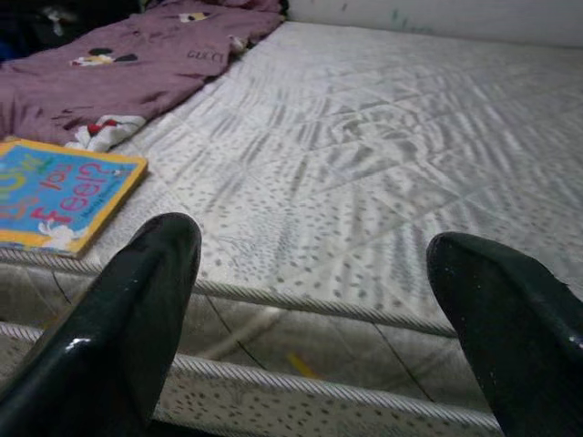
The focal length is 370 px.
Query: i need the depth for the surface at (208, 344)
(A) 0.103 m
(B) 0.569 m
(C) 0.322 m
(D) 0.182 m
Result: C
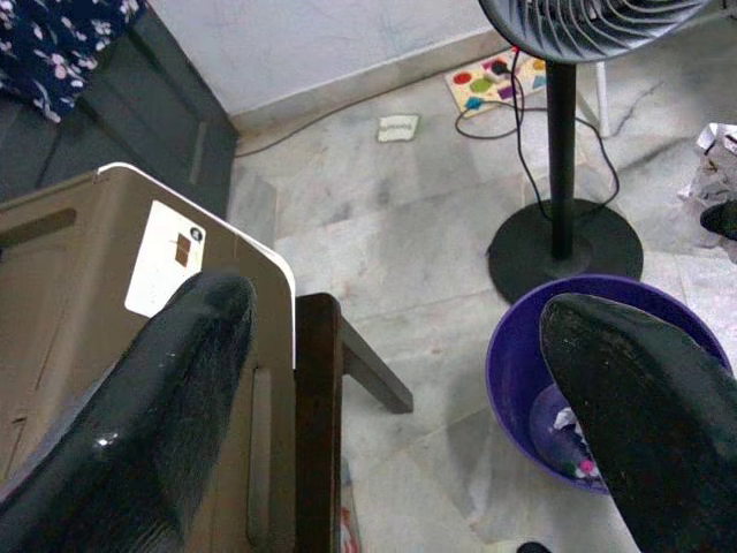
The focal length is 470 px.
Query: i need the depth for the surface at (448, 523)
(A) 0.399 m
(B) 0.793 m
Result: B
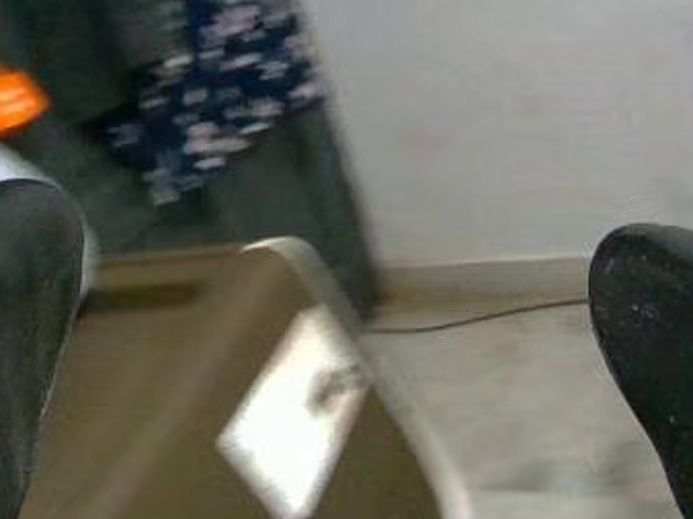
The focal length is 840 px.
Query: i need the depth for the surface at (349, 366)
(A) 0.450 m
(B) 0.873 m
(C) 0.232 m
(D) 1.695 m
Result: A
